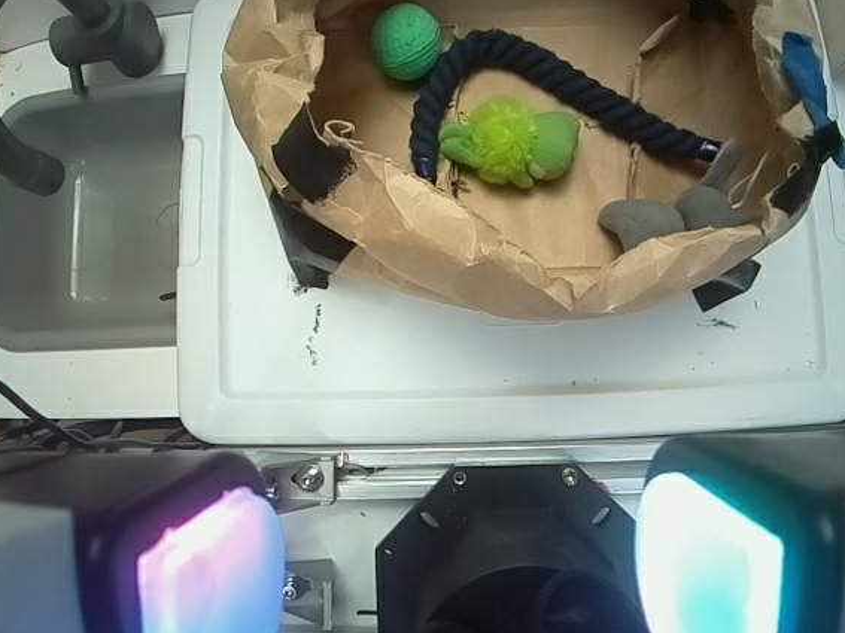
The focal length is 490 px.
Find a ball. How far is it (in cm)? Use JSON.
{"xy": [409, 40], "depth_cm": 26.4}
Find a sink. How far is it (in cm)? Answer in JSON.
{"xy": [81, 227], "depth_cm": 37.0}
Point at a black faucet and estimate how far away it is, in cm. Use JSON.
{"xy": [81, 35], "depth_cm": 29.0}
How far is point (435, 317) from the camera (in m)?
0.290
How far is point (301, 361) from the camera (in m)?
0.291
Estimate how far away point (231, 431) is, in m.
0.289
